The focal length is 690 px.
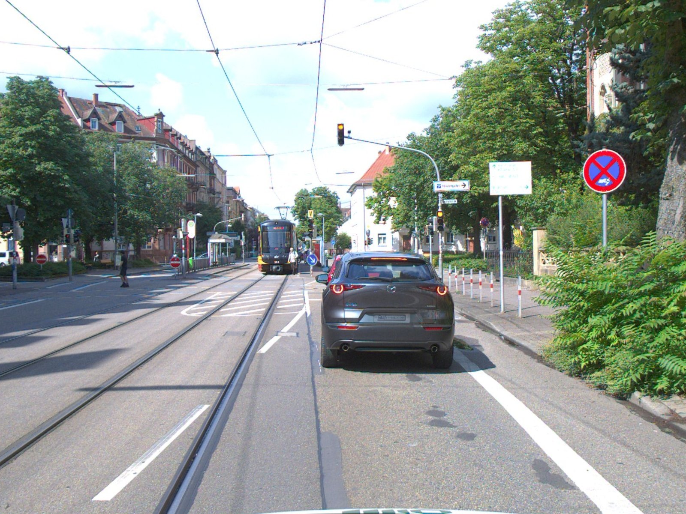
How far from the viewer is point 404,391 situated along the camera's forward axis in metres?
7.80

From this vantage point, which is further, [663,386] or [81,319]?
[81,319]

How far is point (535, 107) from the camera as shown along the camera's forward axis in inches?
1413

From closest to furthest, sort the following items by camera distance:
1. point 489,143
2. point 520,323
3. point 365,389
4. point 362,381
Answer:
point 365,389
point 362,381
point 520,323
point 489,143

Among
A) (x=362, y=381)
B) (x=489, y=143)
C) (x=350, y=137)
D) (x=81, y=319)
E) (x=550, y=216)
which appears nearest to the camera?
(x=362, y=381)

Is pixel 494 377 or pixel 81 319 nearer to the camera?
pixel 494 377

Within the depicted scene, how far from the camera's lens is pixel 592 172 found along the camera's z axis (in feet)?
33.0

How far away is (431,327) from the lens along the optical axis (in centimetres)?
874

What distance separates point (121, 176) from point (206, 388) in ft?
208

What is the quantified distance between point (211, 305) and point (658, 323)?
47.7 feet

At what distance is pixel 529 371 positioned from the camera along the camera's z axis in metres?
9.28

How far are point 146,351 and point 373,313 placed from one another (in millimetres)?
4287

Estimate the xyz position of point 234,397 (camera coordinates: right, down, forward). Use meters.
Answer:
(-1.13, 1.40, 7.27)

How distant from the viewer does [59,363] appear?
998 centimetres

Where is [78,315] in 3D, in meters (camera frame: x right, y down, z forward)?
(-6.93, 1.45, 18.35)

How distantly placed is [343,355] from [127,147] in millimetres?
70184

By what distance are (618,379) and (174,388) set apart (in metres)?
5.12

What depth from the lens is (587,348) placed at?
865cm

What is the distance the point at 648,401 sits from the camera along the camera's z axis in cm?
725

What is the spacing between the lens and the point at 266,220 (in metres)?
47.7

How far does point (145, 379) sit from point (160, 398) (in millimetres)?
1390

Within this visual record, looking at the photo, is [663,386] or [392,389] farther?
[392,389]

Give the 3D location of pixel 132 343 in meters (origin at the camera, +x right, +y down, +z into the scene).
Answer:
(-3.55, 1.40, 11.78)
